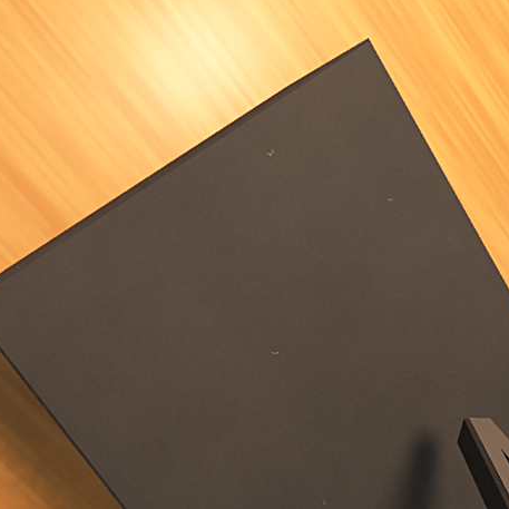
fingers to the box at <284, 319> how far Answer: 0.027 metres
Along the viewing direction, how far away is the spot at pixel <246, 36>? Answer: 0.171 metres
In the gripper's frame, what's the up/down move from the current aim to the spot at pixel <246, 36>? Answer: 0.070 metres up
